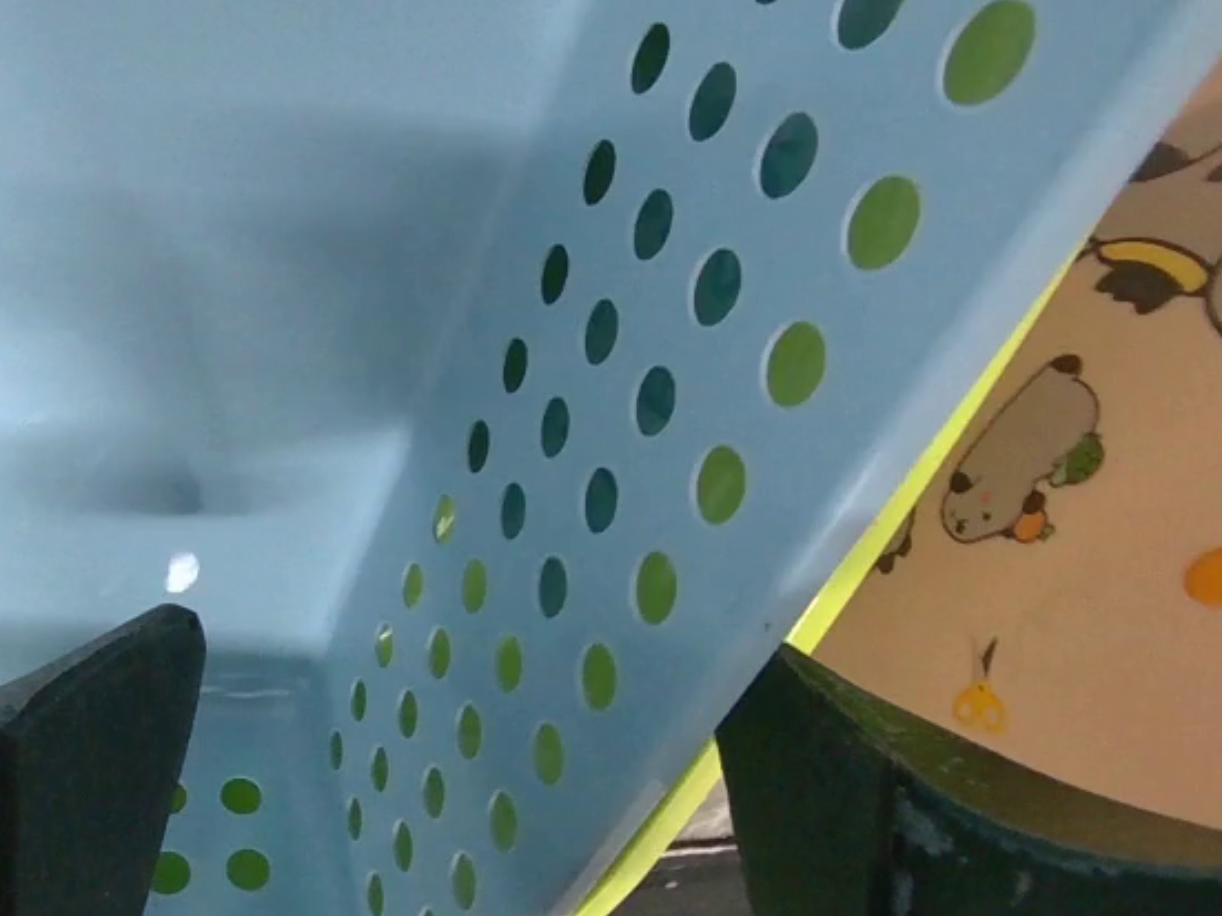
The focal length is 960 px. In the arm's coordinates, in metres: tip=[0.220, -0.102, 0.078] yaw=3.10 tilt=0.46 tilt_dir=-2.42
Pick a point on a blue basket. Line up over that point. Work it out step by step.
Blue basket: at (415, 313)
Going straight down, the gripper lands at: (448, 626)
Error right in the picture: about 0.006 m, after correcting for the viewing angle (in raw pixels, the point is left of the landing spot)
Error up in the picture: about 0.036 m
Picture right, in the arm's axes = (cos(yaw), sin(yaw)) = (cos(3.10), sin(3.10)) = (-0.999, 0.042)
Picture up, in the arm's axes = (-sin(yaw), cos(yaw)) = (-0.042, -0.999)
Move = error right * picture right + error up * picture up = 0.006 * (-0.999, 0.042) + 0.036 * (-0.042, -0.999) = (-0.008, -0.036) m
Target = tip + move = (0.220, -0.102) + (-0.008, -0.036) = (0.212, -0.138) m
Distance to move = sqrt((-0.008)^2 + (-0.036)^2) = 0.037 m
Lined up before the move (within 0.02 m)? 0.037 >= 0.02, so no
